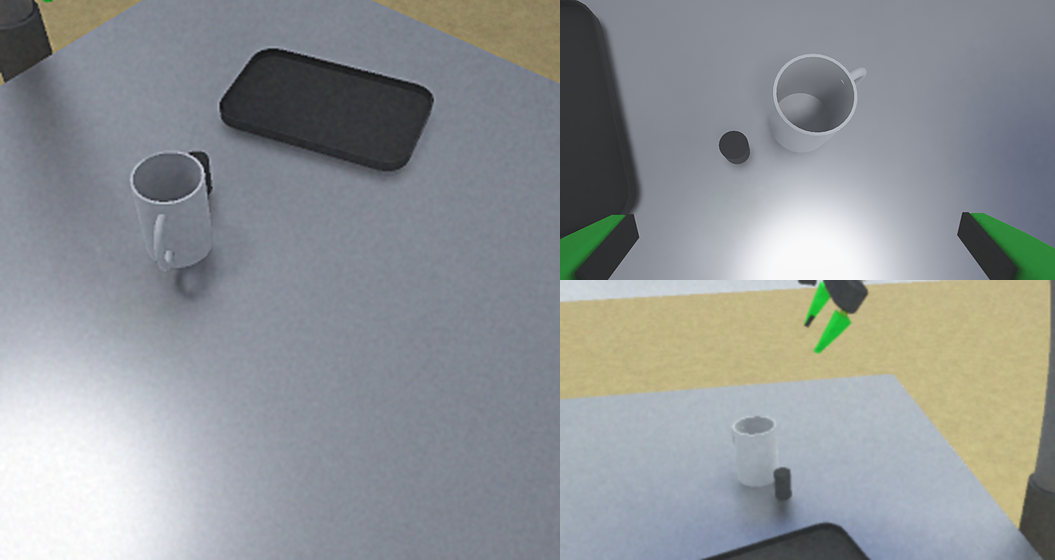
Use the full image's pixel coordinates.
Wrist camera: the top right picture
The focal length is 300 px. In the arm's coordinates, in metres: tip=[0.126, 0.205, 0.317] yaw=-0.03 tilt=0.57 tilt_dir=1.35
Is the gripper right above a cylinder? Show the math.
Cylinder: pixel (734, 147)
Going straight down, the gripper lands at: (771, 203)
Gap right in the image: about -0.041 m
Gap up in the image: about 0.060 m
Image right, in the arm's axes = (cos(yaw), sin(yaw)) = (cos(-0.03), sin(-0.03)) = (1.000, -0.030)
Image up, in the arm's axes = (-sin(yaw), cos(yaw)) = (0.030, 1.000)
Move = gap right * image right + gap up * image up = -0.041 * (1.000, -0.030) + 0.060 * (0.030, 1.000) = (-0.039, 0.061) m
Goal = tip + move = (0.126, 0.205) + (-0.039, 0.061) = (0.087, 0.266) m
Distance to move = sqrt((-0.039)^2 + 0.061^2) = 0.072 m
Lined up (within 0.02 m)? 0.072 >= 0.02, so no
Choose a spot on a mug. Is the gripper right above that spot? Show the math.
Mug: pixel (812, 100)
Going straight down, the gripper lands at: (771, 203)
Gap right in the image: about 0.049 m
Gap up in the image: about 0.130 m
Image right, in the arm's axes = (cos(yaw), sin(yaw)) = (cos(-0.03), sin(-0.03)) = (1.000, -0.030)
Image up, in the arm's axes = (-sin(yaw), cos(yaw)) = (0.030, 1.000)
Move = gap right * image right + gap up * image up = 0.049 * (1.000, -0.030) + 0.130 * (0.030, 1.000) = (0.053, 0.129) m
Goal = tip + move = (0.126, 0.205) + (0.053, 0.129) = (0.179, 0.334) m
Distance to move = sqrt(0.053^2 + 0.129^2) = 0.139 m
Lined up (within 0.02 m)? 0.139 >= 0.02, so no
